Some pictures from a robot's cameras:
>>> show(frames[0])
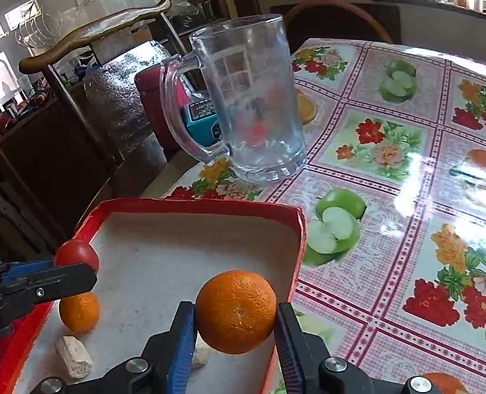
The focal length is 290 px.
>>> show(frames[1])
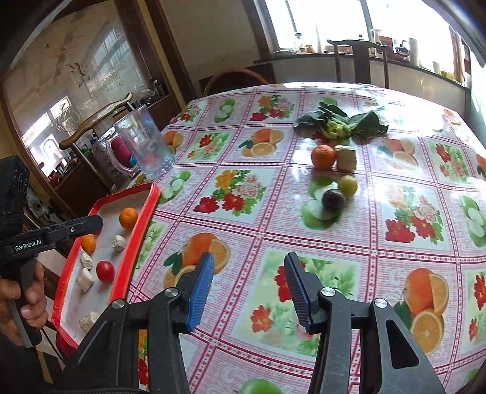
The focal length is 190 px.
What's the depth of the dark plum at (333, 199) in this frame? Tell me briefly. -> About 186 mm from the camera.
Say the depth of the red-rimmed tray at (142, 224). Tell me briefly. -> Roughly 244 mm from the viewpoint.
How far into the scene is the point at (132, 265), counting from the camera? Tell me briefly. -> About 207 mm.
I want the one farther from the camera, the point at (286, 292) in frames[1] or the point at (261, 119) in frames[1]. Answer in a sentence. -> I think the point at (261, 119) in frames[1].
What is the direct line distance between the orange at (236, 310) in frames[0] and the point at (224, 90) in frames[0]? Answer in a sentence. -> That's roughly 188 mm.
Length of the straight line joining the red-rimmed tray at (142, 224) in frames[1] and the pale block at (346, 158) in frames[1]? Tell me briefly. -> Close to 302 mm.
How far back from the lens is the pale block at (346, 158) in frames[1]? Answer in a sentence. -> That's 217 mm.
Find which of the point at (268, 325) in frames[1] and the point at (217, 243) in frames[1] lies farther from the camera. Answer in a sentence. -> The point at (217, 243) in frames[1] lies farther out.
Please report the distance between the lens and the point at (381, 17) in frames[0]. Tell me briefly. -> Somewhere near 1198 mm.
